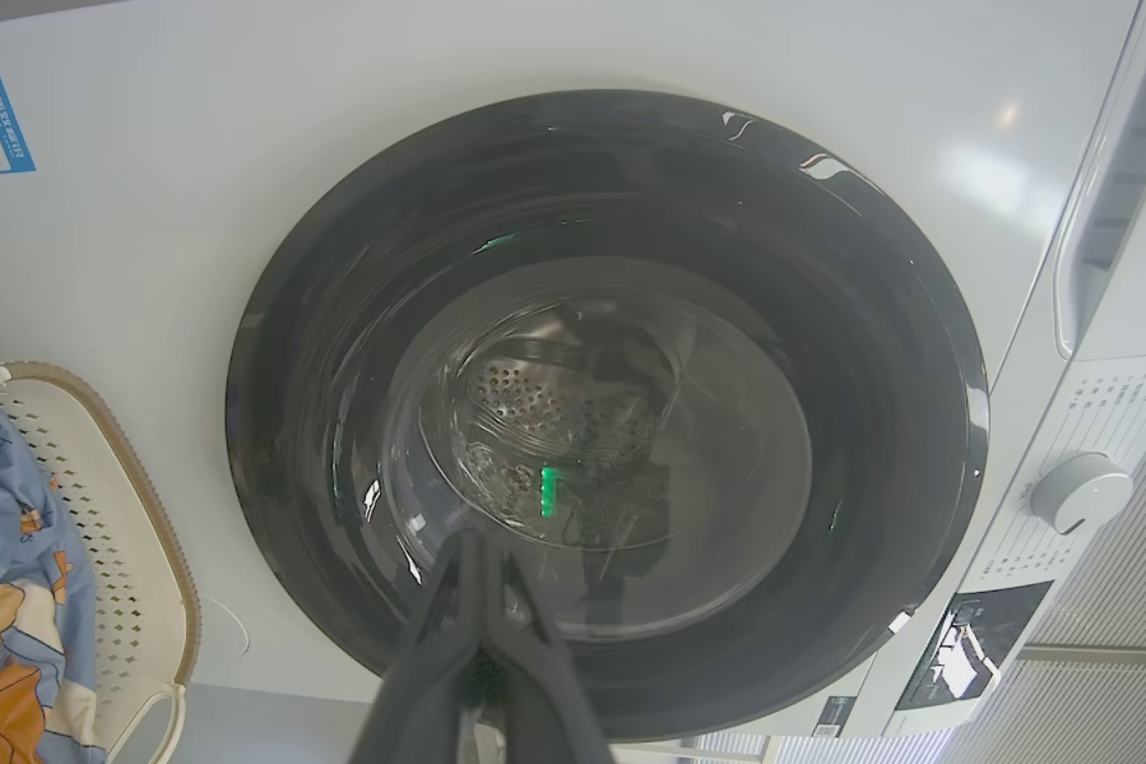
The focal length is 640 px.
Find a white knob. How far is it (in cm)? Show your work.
Position in the image: (1080, 492)
Edges: (1050, 525), (1113, 462)
Apparent size = sqrt((1113 - 1050)**2 + (525 - 462)**2) = 89 px
Physical size ~ 5.1 cm
Distance = focal length * physical size / apparent size = 640 * 5.1 / 89 = 36.7 cm
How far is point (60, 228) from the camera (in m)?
0.378
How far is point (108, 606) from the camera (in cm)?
49.4
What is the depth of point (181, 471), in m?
0.477
